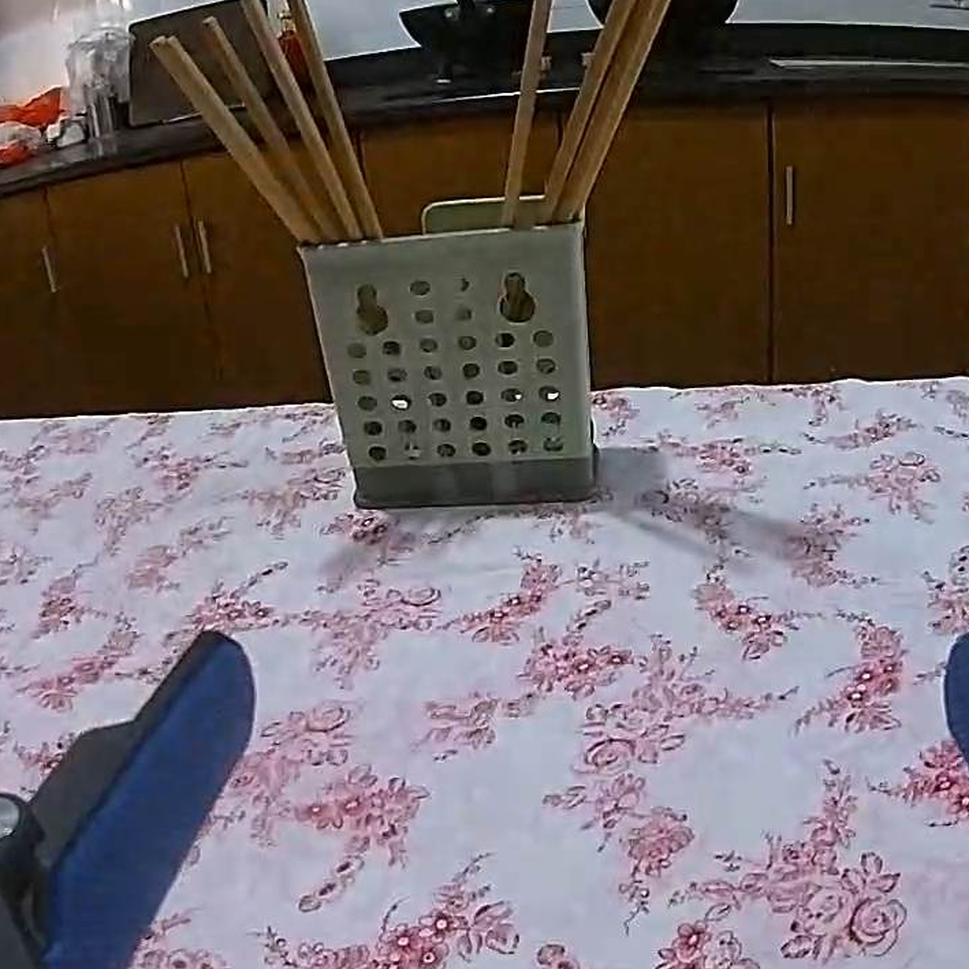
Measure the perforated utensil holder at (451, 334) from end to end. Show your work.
Actual size ≈ 15.7 cm
Edges: (439, 203), (457, 505)
Size in the image = sqrt((457 - 439)^2 + (505 - 203)^2) = 303 px
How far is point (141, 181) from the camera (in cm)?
149.4
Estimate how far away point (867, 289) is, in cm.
157.3
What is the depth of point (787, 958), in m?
0.195
